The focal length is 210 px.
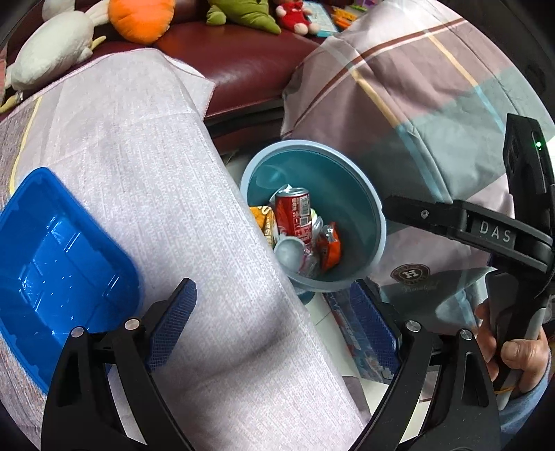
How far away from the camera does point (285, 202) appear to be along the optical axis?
34.3 centimetres

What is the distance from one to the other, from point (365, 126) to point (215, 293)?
347 millimetres

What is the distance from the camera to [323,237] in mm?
380

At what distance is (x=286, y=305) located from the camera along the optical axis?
0.540 ft

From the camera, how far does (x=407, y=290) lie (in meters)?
0.374

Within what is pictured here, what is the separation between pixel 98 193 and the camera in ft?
0.473

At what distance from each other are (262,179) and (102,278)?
281mm

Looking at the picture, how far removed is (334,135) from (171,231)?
1.103ft

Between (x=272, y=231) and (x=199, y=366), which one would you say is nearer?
(x=199, y=366)

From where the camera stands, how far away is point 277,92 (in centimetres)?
48.4

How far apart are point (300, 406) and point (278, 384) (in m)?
0.034

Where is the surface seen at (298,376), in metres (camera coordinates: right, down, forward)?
(0.022, 0.123, 0.142)

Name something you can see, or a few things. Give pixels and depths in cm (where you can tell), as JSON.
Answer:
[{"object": "orange wrapper", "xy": [330, 245], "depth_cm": 36.0}, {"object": "blue plastic tray", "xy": [59, 264]}, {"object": "yellow snack bag", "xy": [265, 221], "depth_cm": 35.0}, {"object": "pale pink tablecloth", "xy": [156, 173], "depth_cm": 16.8}, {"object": "dark red sofa", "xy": [242, 62], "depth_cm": 41.7}, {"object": "round blue bin", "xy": [333, 194], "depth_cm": 39.7}]

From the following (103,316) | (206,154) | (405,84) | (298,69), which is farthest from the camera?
(298,69)

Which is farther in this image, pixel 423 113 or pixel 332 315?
pixel 332 315

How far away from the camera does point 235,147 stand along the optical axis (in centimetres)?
64.8

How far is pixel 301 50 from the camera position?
50.4 cm

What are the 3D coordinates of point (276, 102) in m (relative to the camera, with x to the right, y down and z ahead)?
(0.013, -0.341, 0.521)
